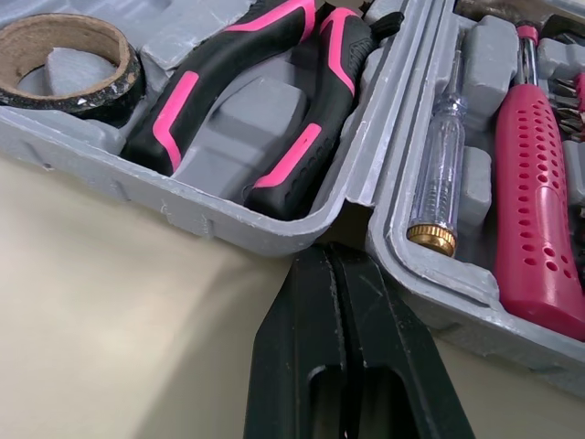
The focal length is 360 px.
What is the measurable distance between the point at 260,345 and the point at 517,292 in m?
0.061

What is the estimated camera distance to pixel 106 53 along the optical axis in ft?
0.349

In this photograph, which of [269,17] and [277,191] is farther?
[269,17]

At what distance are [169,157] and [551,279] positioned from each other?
0.096 meters

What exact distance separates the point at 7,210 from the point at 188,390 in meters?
0.065

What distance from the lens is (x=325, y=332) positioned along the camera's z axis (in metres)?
0.062

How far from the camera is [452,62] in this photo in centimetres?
13.1

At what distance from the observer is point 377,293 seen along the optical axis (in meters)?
0.073

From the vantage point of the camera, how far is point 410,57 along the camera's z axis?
4.80 inches

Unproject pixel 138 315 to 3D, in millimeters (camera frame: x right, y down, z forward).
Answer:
(-36, 21, 82)

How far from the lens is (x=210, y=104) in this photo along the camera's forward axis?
0.104 metres

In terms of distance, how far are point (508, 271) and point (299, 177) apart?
5.6cm

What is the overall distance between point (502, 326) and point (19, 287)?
107mm

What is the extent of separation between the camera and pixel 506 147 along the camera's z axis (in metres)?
0.114

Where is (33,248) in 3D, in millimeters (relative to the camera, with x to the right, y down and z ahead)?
(-63, 6, 86)

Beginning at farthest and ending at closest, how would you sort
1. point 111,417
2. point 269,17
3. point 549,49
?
point 549,49 → point 269,17 → point 111,417

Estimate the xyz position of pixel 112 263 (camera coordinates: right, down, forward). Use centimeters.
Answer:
(-4.4, 1.0, 8.7)

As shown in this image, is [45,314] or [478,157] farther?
[478,157]

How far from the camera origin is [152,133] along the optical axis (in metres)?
0.088

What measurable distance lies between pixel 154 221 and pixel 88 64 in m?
0.051

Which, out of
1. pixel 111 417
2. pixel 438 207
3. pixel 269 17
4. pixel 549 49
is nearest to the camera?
pixel 111 417

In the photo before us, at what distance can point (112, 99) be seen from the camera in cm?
9.4

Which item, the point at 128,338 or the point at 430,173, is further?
the point at 430,173
